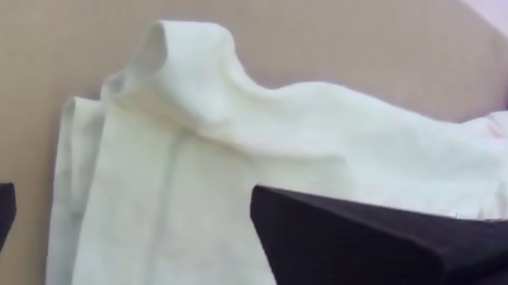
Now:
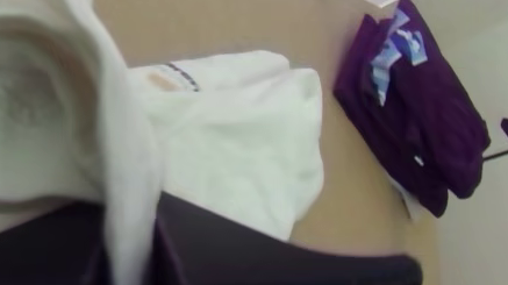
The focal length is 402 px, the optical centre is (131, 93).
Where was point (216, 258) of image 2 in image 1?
on the gripper
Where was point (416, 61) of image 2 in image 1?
out of view
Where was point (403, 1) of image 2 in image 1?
out of view
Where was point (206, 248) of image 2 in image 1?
on the gripper
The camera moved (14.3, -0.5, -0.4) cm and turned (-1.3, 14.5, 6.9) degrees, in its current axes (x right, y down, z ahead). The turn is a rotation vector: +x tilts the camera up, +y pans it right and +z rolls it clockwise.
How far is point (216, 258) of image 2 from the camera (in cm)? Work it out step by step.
Match in image 1: it moves with the camera, so can't triangulate
Estimated depth ≈ 5.2 cm
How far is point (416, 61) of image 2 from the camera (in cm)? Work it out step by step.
Match in image 1: out of view, so can't triangulate
Estimated depth ≈ 45.8 cm
